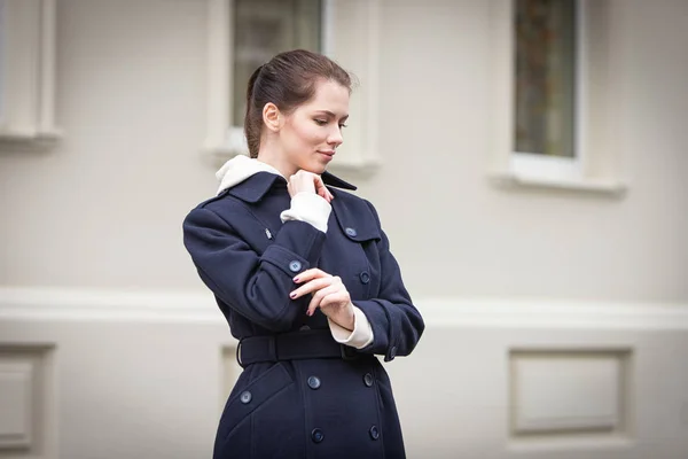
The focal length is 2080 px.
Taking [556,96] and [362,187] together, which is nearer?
[362,187]

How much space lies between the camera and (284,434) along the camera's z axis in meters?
4.62

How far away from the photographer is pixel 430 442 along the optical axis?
11.3 m

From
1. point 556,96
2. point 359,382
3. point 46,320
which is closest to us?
point 359,382

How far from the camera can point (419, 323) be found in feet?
16.4

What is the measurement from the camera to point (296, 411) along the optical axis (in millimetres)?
4638

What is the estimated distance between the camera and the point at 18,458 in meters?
9.40

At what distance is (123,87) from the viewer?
32.8 feet

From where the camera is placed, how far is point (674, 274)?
43.9 ft

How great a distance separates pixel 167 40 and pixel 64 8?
0.67m

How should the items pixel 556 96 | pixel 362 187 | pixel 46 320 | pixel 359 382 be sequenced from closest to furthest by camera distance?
pixel 359 382
pixel 46 320
pixel 362 187
pixel 556 96

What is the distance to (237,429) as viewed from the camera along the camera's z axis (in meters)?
4.69

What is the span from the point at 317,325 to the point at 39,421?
5012mm

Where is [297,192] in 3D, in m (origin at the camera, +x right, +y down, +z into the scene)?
(-0.11, -0.09, 4.78)

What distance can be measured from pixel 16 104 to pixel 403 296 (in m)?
4.86

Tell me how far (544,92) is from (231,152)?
3.31 m

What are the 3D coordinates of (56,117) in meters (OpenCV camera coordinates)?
(-1.34, -0.52, 9.69)

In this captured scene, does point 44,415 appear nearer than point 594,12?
Yes

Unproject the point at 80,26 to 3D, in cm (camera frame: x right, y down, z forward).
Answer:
(-124, -96, 981)

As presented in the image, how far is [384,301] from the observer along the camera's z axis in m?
4.84

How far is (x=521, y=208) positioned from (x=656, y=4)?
1888 millimetres

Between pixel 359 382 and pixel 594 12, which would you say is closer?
pixel 359 382

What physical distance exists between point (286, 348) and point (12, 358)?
4944 mm
